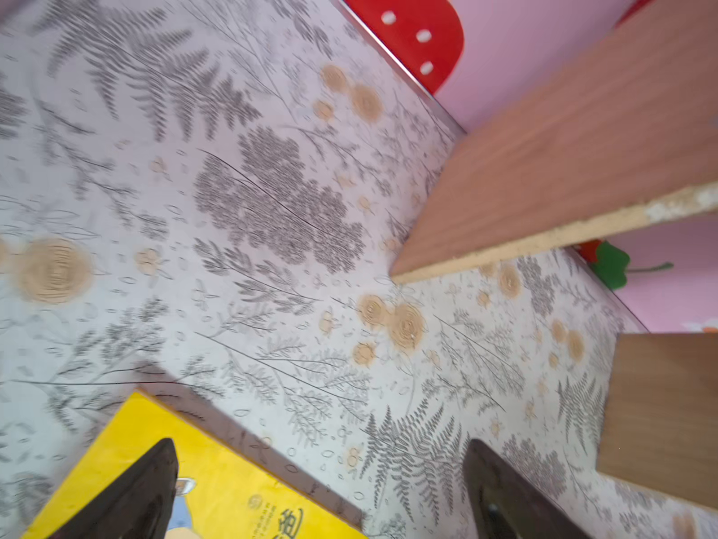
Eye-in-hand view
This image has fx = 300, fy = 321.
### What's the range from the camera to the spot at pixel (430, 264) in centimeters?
25.7 centimetres.

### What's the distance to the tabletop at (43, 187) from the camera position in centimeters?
17.3 centimetres.

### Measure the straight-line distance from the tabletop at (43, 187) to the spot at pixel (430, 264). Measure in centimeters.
27.9 centimetres.

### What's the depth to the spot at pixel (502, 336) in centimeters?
37.7 centimetres.

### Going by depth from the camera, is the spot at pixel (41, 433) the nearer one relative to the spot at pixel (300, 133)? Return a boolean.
True

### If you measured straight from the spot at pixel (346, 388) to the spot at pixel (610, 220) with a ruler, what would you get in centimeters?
20.2 centimetres.

